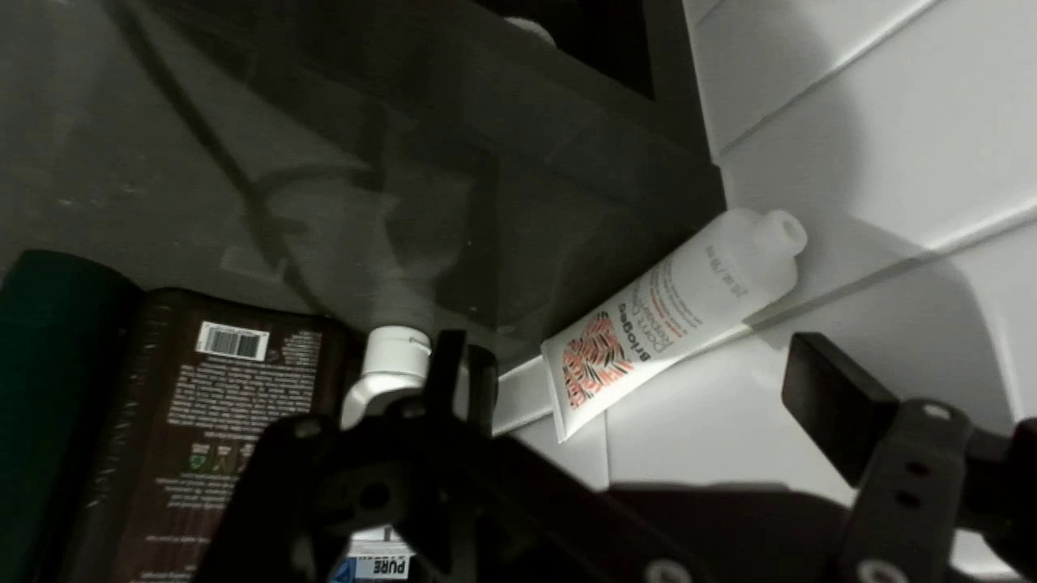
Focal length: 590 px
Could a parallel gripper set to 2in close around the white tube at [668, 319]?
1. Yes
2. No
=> 1
